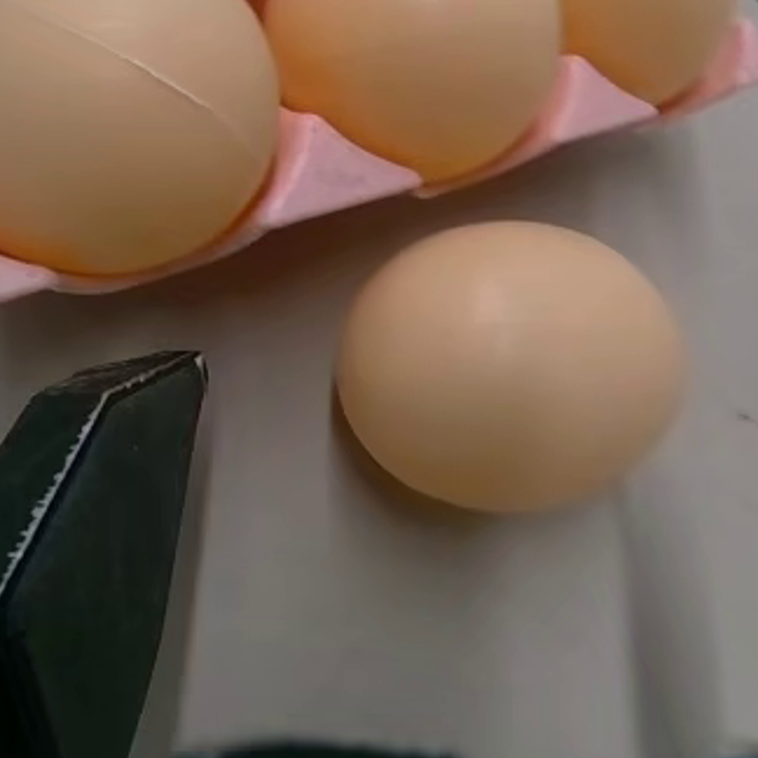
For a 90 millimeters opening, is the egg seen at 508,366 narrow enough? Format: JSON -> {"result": true}
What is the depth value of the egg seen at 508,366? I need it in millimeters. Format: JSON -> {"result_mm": 104}
